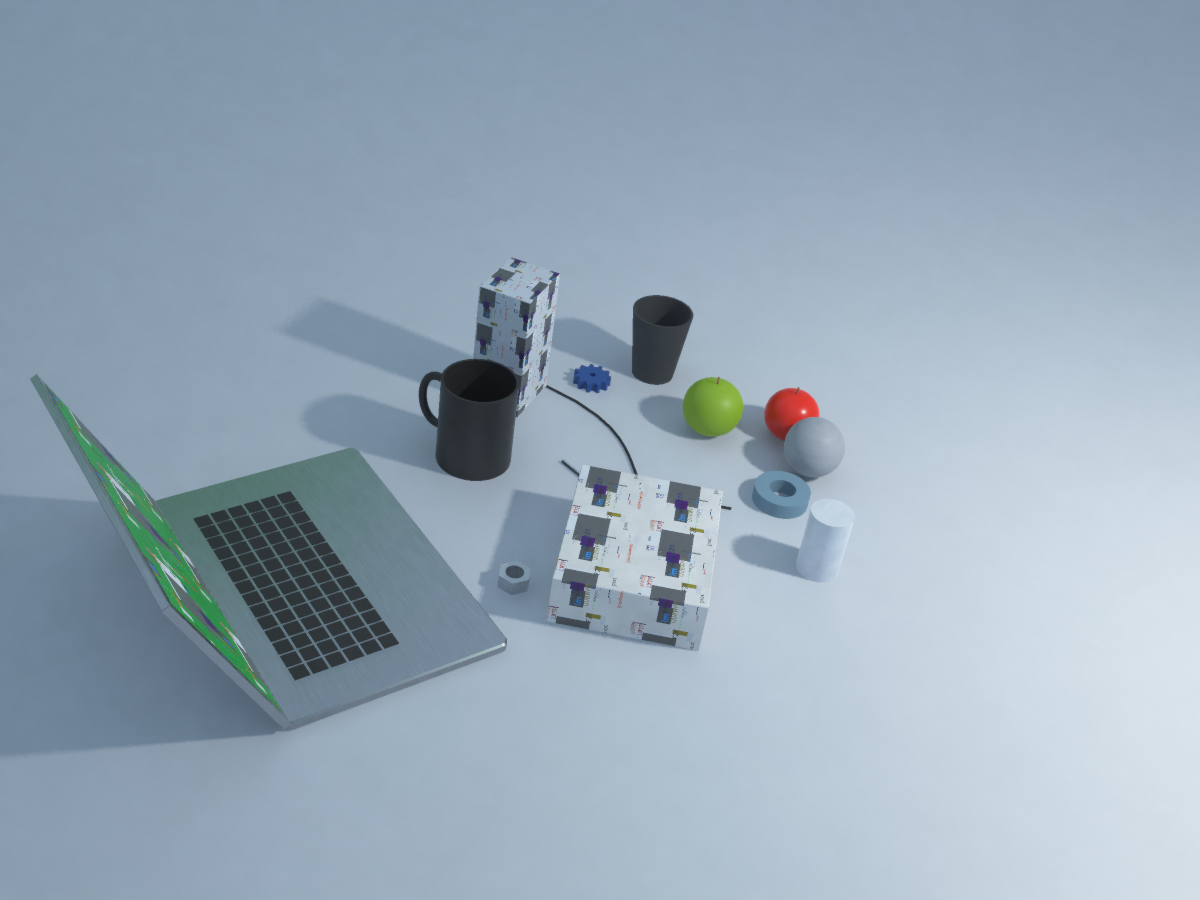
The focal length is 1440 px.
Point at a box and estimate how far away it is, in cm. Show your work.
Position in the image: (637, 558)
Edges: (562, 542), (712, 571)
Size in pixels = sqrt((712 - 562)**2 + (571 - 542)**2) = 153 px
Real size ~ 16.0 cm
Depth = focal length * real size / size in pixels = 1440 * 16.0 / 153 = 150.6 cm
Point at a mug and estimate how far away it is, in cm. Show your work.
Position in the image: (473, 425)
Edges: (459, 478), (472, 359)
Size in pixels = sqrt((472 - 459)**2 + (478 - 359)**2) = 120 px
Real size ~ 14.0 cm
Depth = focal length * real size / size in pixels = 1440 * 14.0 / 120 = 168.0 cm
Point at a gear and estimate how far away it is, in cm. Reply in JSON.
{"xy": [592, 378], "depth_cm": 184.8}
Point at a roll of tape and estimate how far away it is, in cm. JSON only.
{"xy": [778, 502], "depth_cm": 167.9}
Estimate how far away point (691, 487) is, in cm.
161.1
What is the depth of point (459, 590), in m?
1.504
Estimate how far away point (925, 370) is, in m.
1.987
